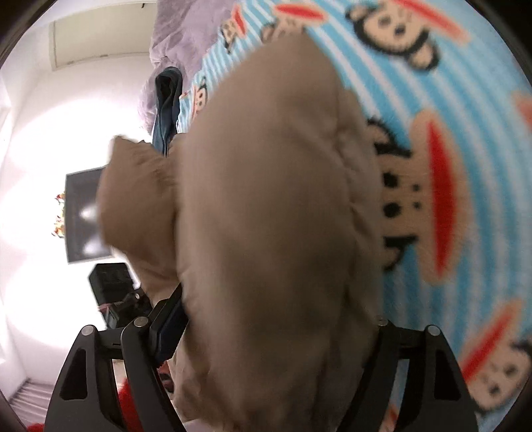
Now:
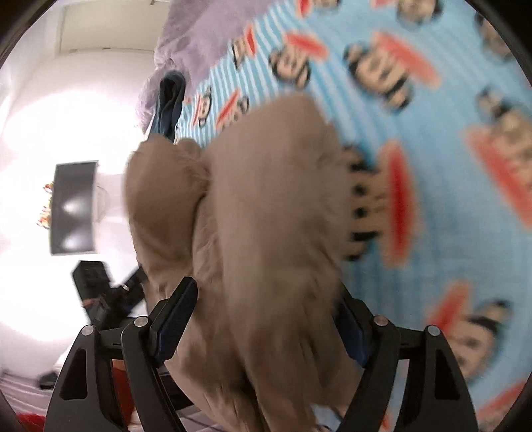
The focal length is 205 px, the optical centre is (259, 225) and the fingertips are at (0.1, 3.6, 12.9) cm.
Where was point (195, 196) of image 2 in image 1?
[170, 204]
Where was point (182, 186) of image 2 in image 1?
[151, 195]
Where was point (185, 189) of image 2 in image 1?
[154, 198]
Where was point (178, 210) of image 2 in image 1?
[154, 225]
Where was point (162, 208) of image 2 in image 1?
[134, 226]
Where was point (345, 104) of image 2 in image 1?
[358, 70]
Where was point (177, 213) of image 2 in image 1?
[154, 229]
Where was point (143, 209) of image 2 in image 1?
[112, 231]
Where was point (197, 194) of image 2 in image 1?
[172, 202]
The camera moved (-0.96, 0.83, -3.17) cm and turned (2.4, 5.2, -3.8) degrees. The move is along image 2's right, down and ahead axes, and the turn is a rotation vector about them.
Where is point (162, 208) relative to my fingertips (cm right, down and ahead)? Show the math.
In image 1: (134, 226)
Lens distortion: too large to triangulate
Estimated depth ≈ 13.3 cm
Right of the camera ≈ -6.9 cm
Down from the camera ≈ -1.2 cm
From the fingertips = (right, down, depth) - fingertips = (-6.9, -1.2, 13.3) - (0.1, 3.6, 12.9) = (-7.0, -4.8, 0.4) cm
Would the fingertips close on that exact spot? no
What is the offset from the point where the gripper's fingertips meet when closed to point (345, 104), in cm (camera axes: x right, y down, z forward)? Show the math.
In image 1: (358, 70)
Lens distortion: too large to triangulate
Estimated depth ≈ 11.7 cm
Right of the camera ≈ 6.1 cm
Down from the camera ≈ -8.6 cm
From the fingertips = (right, down, depth) - fingertips = (6.1, -8.6, 11.7) - (0.1, 3.6, 12.9) = (6.0, -12.2, -1.2) cm
Would the fingertips close on that exact spot? no
